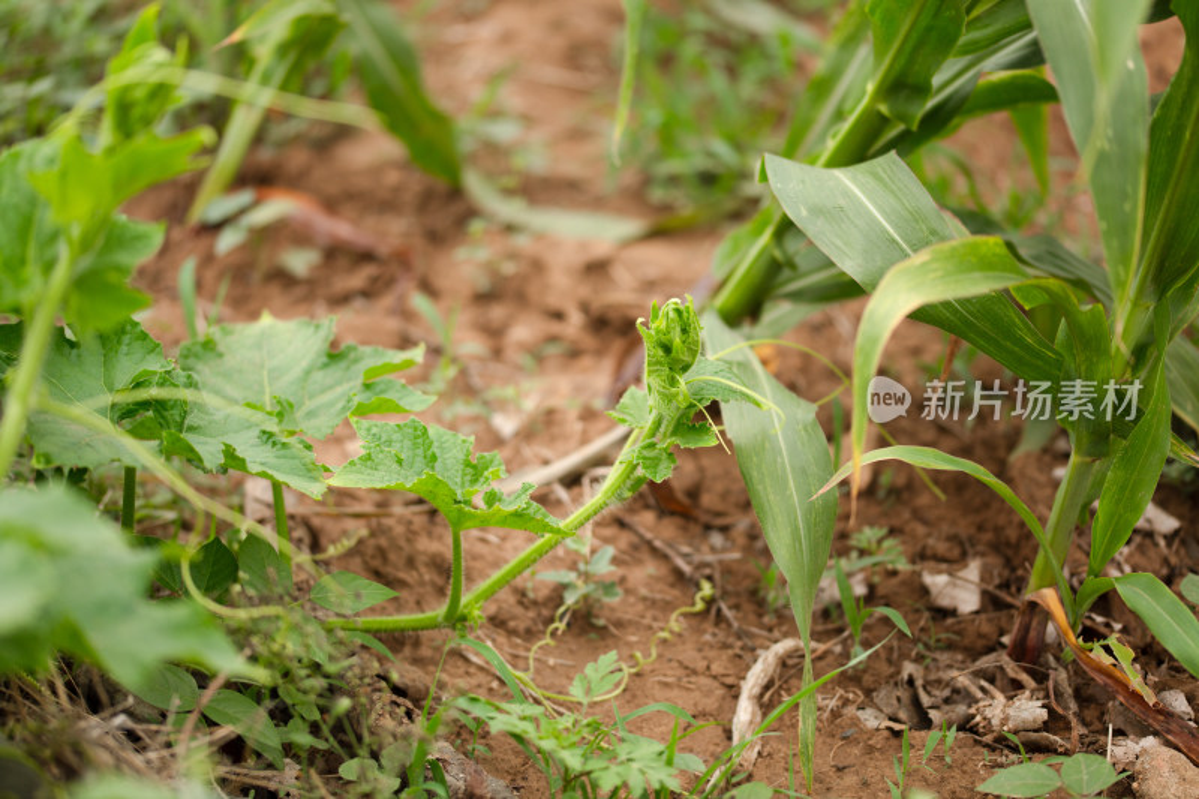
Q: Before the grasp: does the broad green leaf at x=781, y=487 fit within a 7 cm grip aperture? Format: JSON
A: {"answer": true}
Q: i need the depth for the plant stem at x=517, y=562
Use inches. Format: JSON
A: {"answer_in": 27.2}
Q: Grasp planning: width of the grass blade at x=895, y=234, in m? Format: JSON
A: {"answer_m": 0.057}
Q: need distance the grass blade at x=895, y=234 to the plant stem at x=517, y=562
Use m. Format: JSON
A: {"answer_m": 0.263}
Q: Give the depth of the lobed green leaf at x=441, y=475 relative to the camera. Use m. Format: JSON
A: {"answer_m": 0.651}
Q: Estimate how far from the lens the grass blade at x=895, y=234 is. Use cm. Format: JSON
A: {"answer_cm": 71.0}
